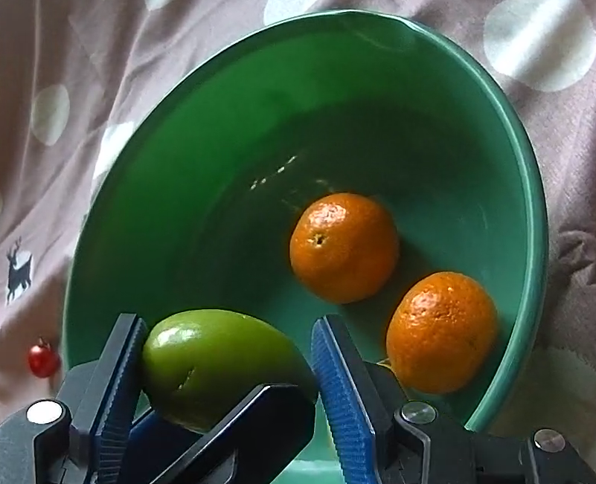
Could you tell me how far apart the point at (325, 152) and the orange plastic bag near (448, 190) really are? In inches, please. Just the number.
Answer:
no orange plastic bag in this image
